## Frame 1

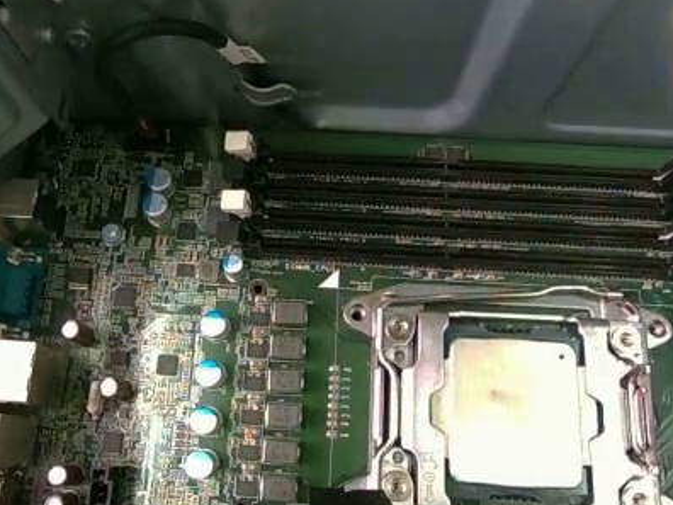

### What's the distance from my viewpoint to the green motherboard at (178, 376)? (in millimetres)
208

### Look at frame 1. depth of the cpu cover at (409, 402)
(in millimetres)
203

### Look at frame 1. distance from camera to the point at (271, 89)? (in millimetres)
209

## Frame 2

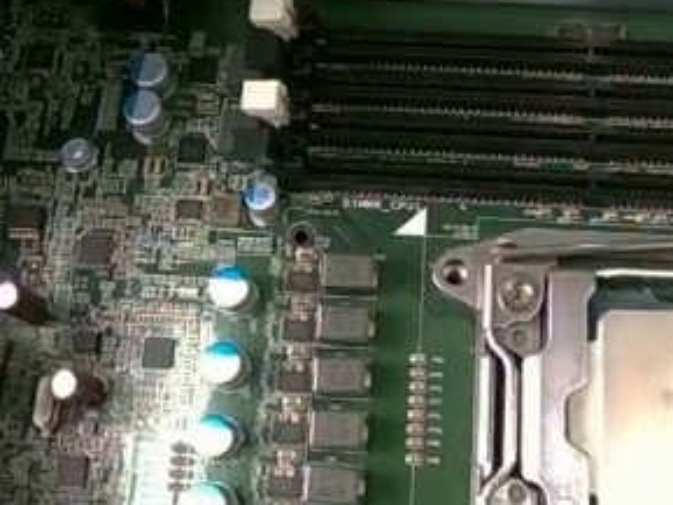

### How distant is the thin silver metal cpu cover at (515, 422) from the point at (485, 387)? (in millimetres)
9

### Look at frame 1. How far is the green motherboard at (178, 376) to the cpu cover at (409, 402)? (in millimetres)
71

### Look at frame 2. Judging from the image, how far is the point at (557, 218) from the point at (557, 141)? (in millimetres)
16

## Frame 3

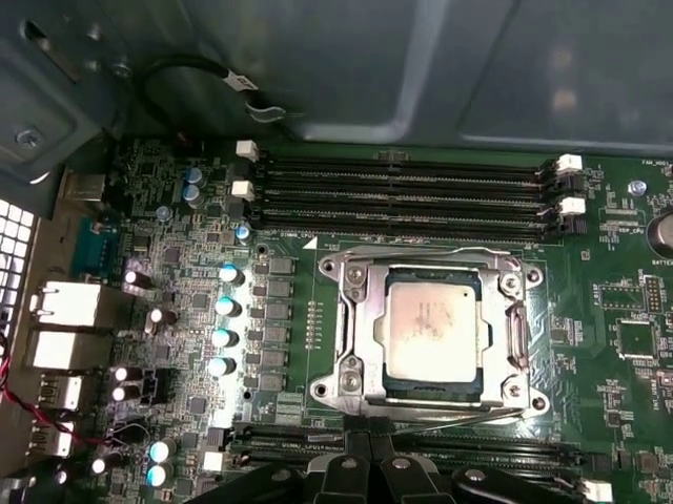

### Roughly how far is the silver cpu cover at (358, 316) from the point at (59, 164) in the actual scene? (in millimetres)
143

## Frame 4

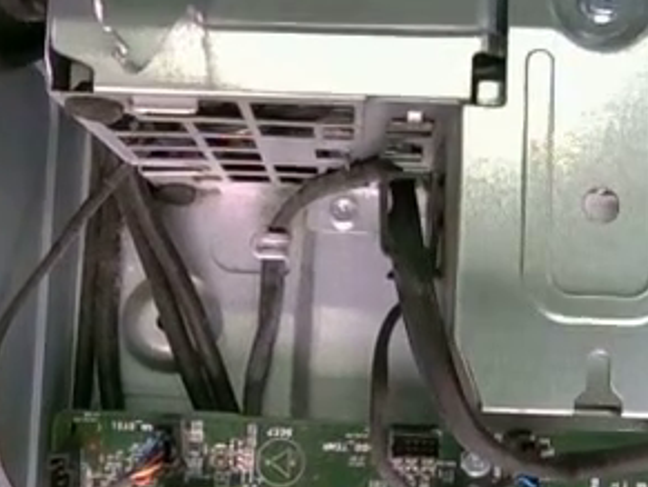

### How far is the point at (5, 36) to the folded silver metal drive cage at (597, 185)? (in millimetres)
118

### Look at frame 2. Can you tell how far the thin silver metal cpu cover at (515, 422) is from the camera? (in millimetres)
175

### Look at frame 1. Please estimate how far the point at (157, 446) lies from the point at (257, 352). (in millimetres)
41

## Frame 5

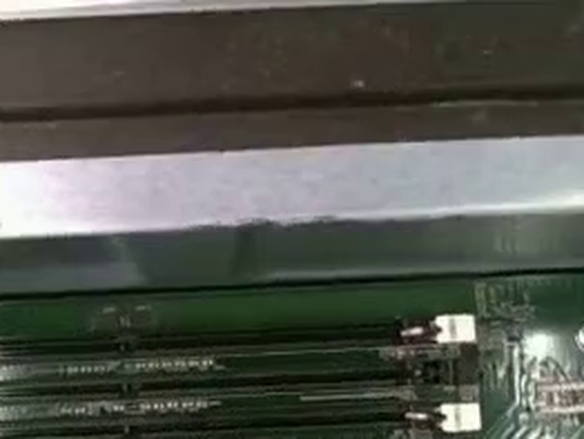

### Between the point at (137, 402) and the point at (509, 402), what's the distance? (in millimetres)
94

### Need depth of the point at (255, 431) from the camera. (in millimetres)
216

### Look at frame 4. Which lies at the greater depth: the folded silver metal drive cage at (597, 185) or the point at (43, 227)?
point at (43, 227)

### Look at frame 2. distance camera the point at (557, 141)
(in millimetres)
192

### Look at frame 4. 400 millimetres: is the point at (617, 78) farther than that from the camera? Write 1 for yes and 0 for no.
0

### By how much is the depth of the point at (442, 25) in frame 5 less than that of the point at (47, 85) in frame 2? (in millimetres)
129

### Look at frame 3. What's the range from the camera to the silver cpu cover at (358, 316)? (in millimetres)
184

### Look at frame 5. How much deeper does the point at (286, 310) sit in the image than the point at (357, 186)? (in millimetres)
144

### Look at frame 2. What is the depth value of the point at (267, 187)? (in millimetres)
187

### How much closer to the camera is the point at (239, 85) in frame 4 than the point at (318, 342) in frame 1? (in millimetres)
57

